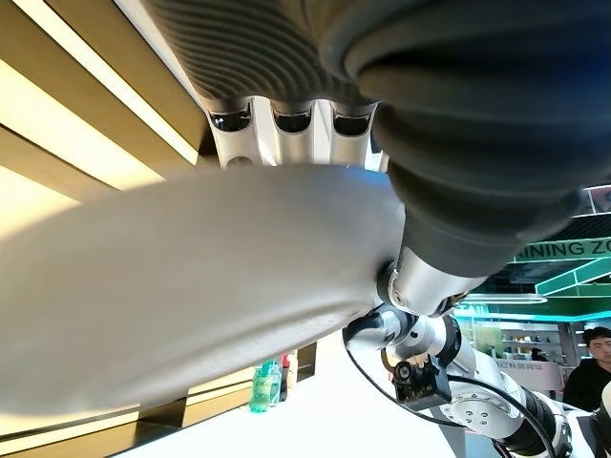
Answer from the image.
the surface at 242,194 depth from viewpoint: 4.4 inches
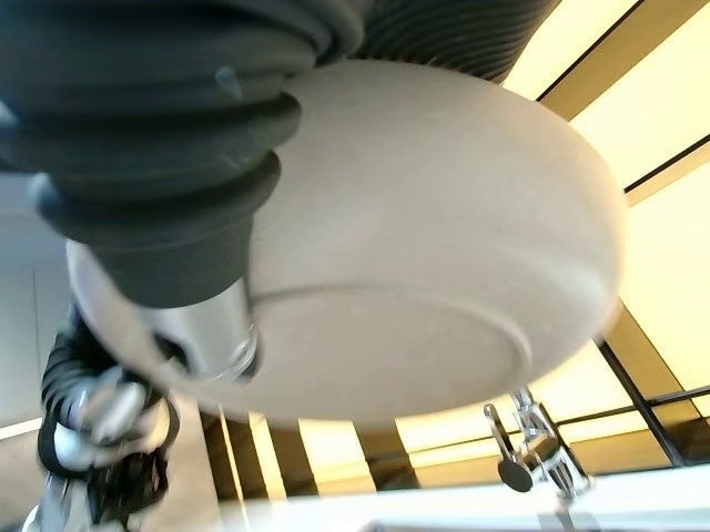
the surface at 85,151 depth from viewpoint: 2.1 inches
